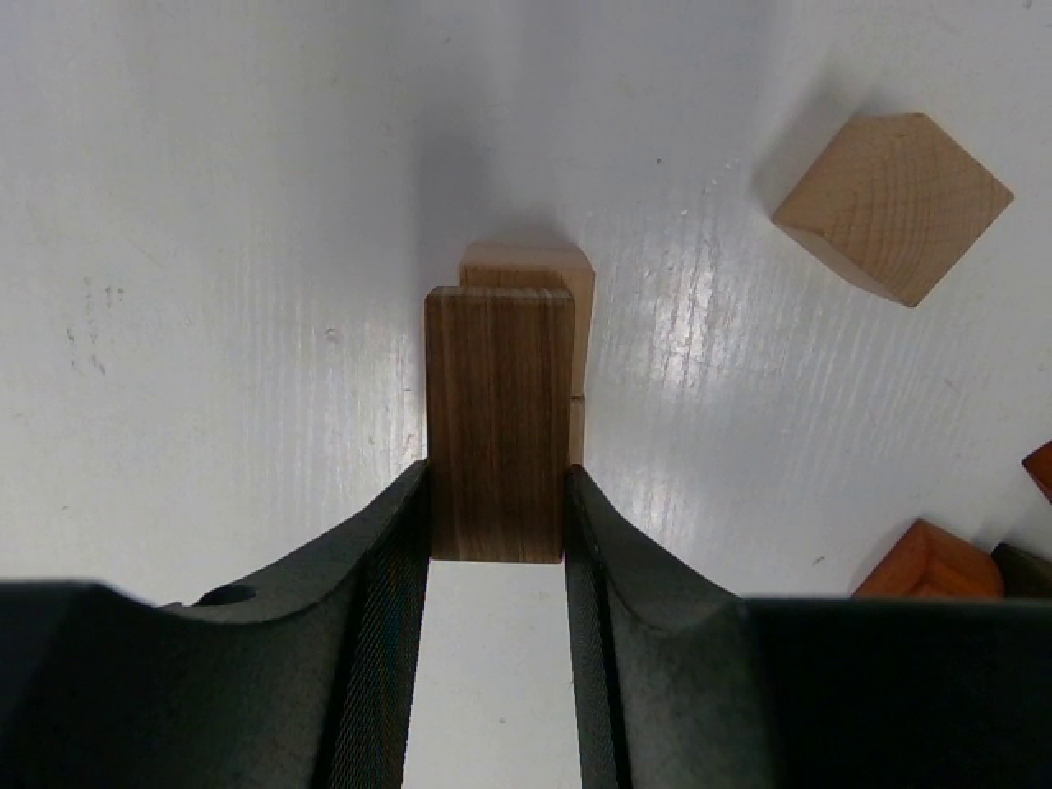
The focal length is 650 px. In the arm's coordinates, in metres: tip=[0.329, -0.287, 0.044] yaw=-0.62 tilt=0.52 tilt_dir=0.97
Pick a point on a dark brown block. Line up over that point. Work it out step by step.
Dark brown block: pixel (498, 344)
Where the gripper would land: (497, 475)
Error right in the image ≈ 0.001 m
Error up in the image ≈ 0.035 m
Image right, in the arm's axes = (cos(yaw), sin(yaw)) = (cos(-0.62), sin(-0.62)) = (0.814, -0.581)
Image up, in the arm's axes = (-sin(yaw), cos(yaw)) = (0.581, 0.814)
Move = error right · image right + error up · image up = 0.001 · (0.814, -0.581) + 0.035 · (0.581, 0.814) = (0.021, 0.028) m
Target = tip + move = (0.329, -0.287) + (0.021, 0.028) = (0.350, -0.259) m
Length of the move = √(0.021² + 0.028²) = 0.035 m
Lined up before the move (within 0.02 m)? 0.035 ≥ 0.02, so no
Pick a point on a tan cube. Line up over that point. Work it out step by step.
Tan cube: pixel (896, 201)
Where the gripper would land: (497, 475)
Error right in the image ≈ 0.083 m
Error up in the image ≈ 0.062 m
Image right, in the arm's axes = (cos(yaw), sin(yaw)) = (cos(-0.62), sin(-0.62)) = (0.814, -0.581)
Image up, in the arm's axes = (-sin(yaw), cos(yaw)) = (0.581, 0.814)
Move = error right · image right + error up · image up = 0.083 · (0.814, -0.581) + 0.062 · (0.581, 0.814) = (0.104, 0.002) m
Target = tip + move = (0.329, -0.287) + (0.104, 0.002) = (0.433, -0.285) m
Length of the move = √(0.104² + 0.002²) = 0.104 m
Lined up before the move (within 0.02 m)? 0.104 ≥ 0.02, so no
